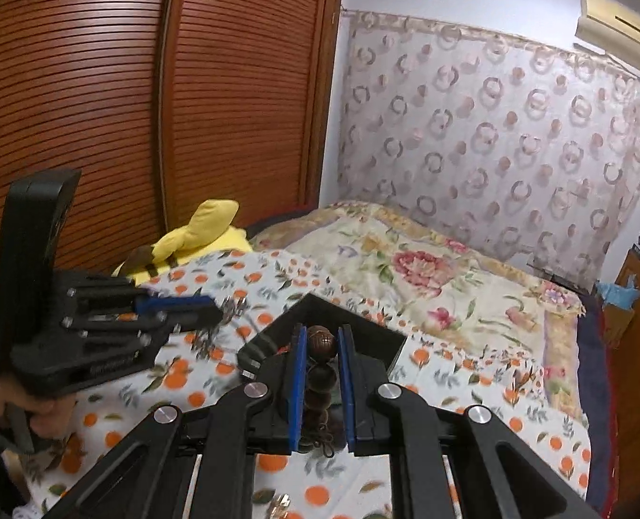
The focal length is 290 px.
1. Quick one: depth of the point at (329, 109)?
79.5 inches
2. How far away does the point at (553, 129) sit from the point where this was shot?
50.4 inches
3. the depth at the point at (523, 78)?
49.8 inches
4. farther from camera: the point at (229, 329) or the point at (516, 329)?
the point at (516, 329)
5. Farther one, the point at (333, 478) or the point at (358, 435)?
the point at (333, 478)
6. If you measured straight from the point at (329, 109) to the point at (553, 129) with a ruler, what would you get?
64.2 inches
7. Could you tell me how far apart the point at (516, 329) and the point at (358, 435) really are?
40.0 inches
